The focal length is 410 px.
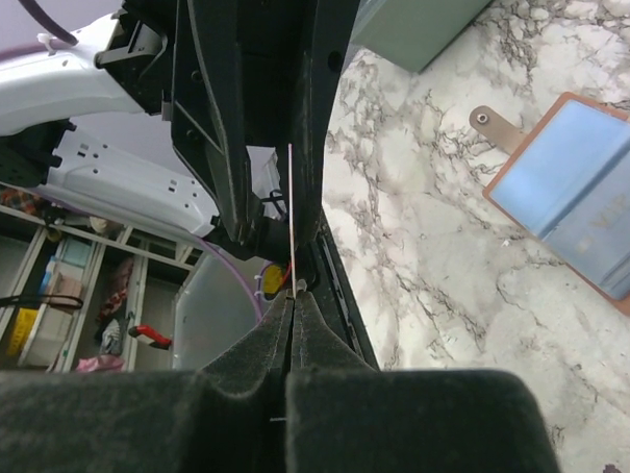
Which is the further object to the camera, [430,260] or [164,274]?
[164,274]

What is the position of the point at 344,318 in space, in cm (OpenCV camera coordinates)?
(3.5, 9.8, 48.8)

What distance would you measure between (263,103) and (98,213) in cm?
38.6

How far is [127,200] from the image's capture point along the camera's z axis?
1.611ft

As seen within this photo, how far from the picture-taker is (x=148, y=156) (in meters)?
0.823

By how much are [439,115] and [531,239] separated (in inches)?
7.91

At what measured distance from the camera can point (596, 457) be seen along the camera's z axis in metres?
0.241

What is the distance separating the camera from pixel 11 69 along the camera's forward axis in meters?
0.335

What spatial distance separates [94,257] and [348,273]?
247.7cm

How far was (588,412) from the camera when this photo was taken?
9.93 inches

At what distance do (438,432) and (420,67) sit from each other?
0.546 m

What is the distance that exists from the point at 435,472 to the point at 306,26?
0.189 meters

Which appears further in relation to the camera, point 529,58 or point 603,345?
point 529,58

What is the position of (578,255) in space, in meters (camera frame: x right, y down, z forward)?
(0.178, 0.013, 0.273)

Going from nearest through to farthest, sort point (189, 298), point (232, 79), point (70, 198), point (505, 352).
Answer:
point (232, 79) < point (505, 352) < point (70, 198) < point (189, 298)

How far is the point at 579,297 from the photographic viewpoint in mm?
280

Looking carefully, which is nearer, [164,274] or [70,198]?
[70,198]

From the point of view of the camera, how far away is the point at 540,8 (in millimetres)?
394

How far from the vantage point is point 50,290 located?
7.162 ft

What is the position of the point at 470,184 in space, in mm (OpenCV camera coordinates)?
(150, -50, 395)

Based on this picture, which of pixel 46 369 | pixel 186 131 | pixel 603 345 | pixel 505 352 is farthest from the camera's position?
pixel 46 369

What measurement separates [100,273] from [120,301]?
22.2 cm

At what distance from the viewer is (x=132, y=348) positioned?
215.4 centimetres
